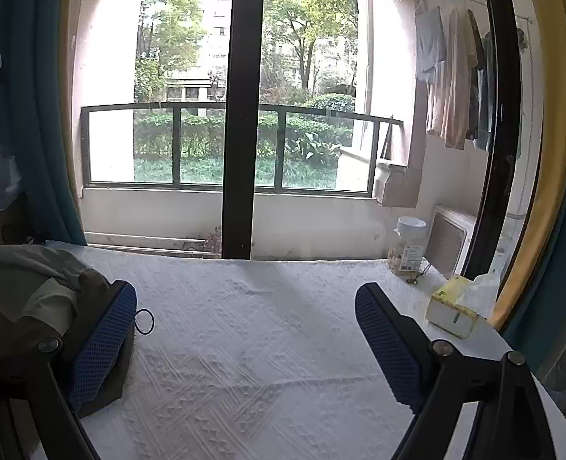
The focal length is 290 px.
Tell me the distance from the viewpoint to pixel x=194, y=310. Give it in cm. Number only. 43.4
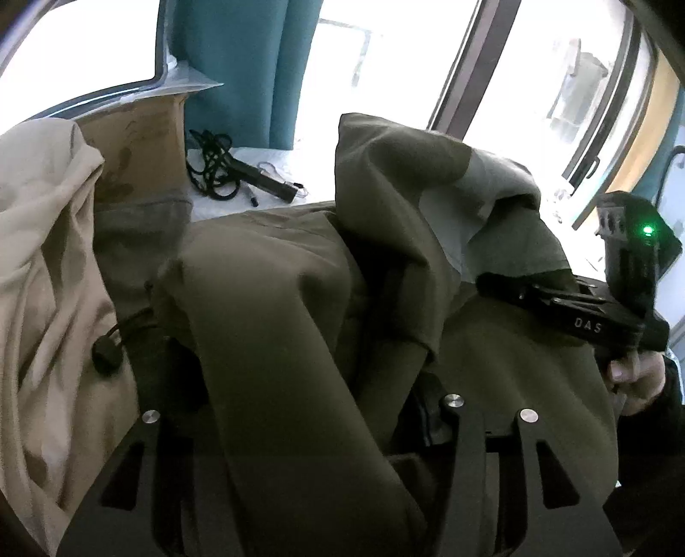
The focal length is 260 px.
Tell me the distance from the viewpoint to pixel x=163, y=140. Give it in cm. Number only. 18.0
